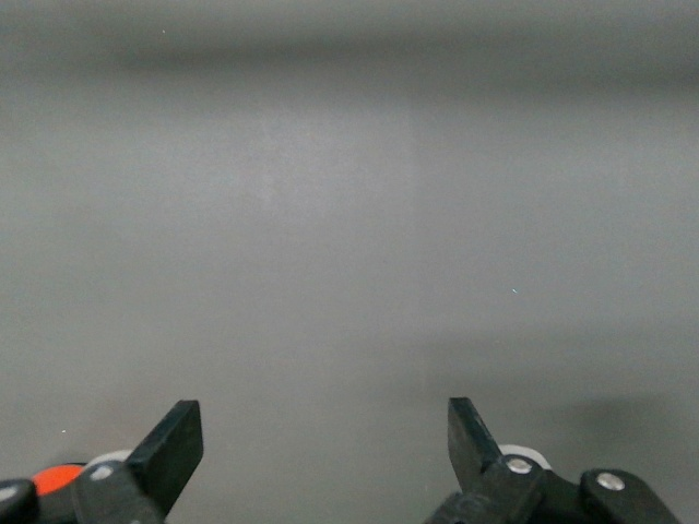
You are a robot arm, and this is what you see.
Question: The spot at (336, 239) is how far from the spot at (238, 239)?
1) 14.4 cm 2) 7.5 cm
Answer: 1

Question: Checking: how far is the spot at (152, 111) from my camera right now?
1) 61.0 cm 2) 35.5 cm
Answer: 1

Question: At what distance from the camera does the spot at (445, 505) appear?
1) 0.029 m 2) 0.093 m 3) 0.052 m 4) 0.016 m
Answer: 2

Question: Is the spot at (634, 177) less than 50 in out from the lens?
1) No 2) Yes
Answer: 2

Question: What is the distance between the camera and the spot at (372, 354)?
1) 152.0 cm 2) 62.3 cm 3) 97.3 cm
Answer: 2

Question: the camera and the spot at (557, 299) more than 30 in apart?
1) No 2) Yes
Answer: 1

